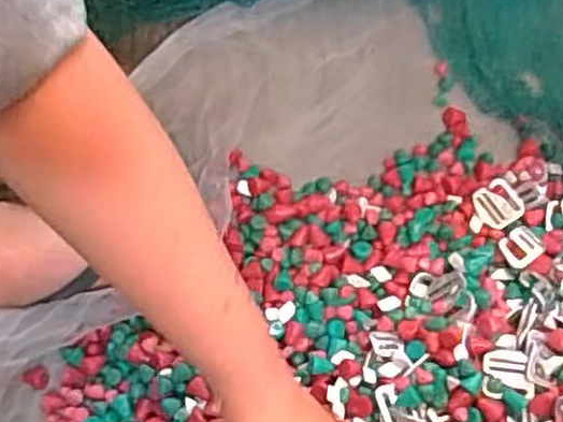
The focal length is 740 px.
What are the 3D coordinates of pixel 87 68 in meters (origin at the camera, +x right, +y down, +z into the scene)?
(-0.080, -0.059, 0.319)

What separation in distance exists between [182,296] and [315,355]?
17.6cm

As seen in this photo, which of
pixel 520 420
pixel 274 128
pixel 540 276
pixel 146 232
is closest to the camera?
pixel 146 232

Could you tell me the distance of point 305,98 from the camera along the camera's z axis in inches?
22.93

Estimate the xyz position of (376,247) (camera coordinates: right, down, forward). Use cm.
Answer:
(7.0, 2.7, 54.0)

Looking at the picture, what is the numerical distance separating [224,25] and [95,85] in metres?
0.271

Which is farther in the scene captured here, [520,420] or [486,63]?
[486,63]

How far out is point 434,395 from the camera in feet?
1.543

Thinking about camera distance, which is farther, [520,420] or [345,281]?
[345,281]

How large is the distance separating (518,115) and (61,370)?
39.3cm

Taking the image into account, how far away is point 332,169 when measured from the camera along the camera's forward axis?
579 millimetres

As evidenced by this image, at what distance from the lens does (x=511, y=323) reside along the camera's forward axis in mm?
501

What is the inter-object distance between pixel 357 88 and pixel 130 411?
0.295 metres

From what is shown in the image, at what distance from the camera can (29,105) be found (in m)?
0.312

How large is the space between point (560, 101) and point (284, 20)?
227 millimetres

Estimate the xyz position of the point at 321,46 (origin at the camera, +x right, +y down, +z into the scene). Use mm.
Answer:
(32, -127, 588)

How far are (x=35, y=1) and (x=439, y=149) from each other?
1.156ft

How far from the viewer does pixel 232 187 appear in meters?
0.568

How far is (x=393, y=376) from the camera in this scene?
0.485m

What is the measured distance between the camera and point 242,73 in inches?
21.95

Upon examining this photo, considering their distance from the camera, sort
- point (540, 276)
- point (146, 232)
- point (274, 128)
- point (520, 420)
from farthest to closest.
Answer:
point (274, 128) → point (540, 276) → point (520, 420) → point (146, 232)

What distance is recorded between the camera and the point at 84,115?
31.9 cm
